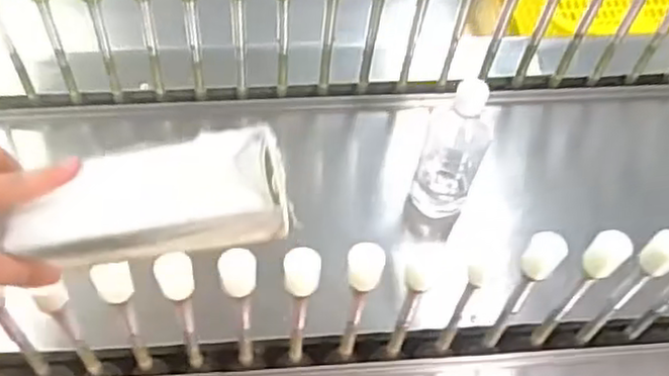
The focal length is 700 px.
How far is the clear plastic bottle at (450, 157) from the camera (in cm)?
72.6
